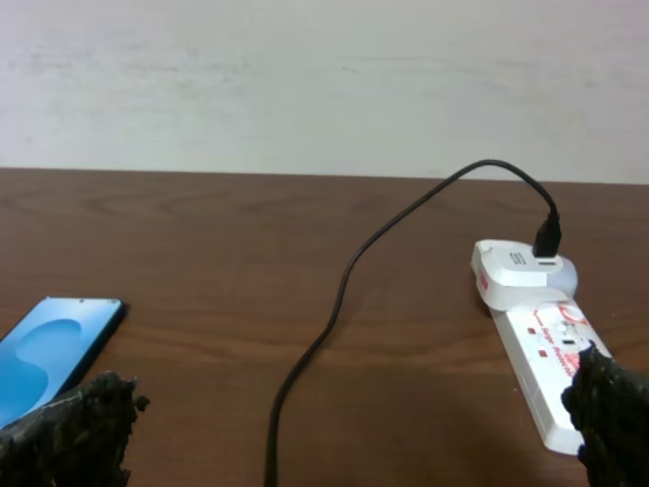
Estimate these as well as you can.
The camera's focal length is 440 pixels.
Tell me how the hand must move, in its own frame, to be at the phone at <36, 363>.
left by 21.4 cm, then down by 13.4 cm, then forward by 17.4 cm
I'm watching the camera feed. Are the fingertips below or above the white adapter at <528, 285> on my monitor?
below
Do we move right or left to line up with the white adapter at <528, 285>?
right
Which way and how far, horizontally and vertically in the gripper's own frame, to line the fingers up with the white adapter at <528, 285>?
right by 14.3 cm, then down by 9.6 cm
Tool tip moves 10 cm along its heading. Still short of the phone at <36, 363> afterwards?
yes
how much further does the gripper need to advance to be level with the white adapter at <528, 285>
around 22.1 cm
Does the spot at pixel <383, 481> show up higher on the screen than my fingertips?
no
